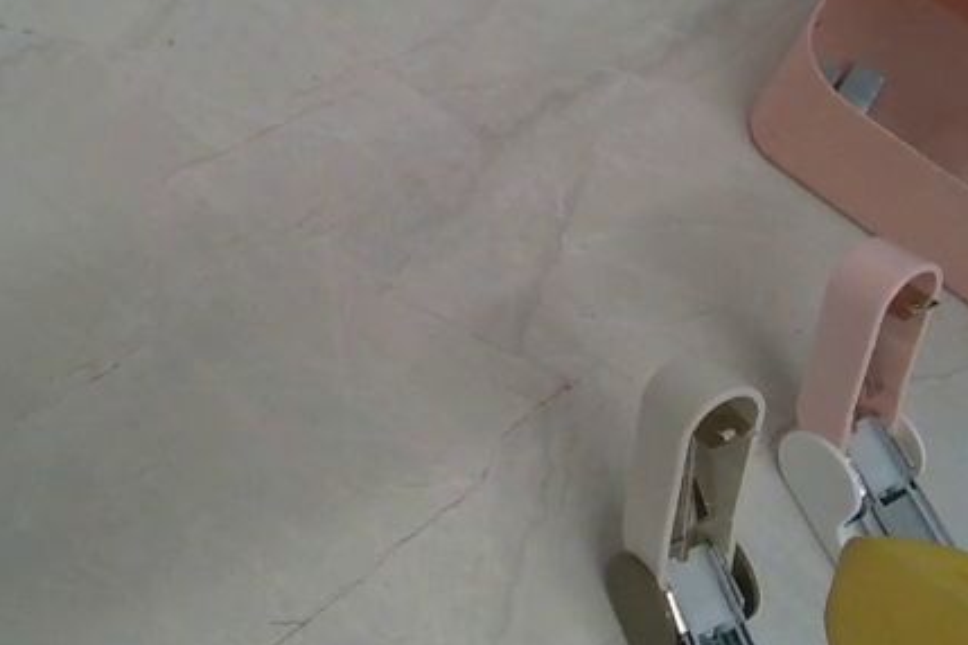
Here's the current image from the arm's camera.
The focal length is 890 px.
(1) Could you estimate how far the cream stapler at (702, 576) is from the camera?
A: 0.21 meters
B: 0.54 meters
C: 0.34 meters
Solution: A: 0.21 meters
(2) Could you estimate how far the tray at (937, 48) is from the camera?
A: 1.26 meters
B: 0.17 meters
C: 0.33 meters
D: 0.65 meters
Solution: C: 0.33 meters
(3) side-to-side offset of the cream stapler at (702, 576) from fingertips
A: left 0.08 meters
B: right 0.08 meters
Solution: B: right 0.08 meters
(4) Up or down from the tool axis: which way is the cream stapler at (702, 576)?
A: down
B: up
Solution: A: down
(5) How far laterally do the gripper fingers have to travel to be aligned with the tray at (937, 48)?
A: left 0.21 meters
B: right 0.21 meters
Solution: B: right 0.21 meters
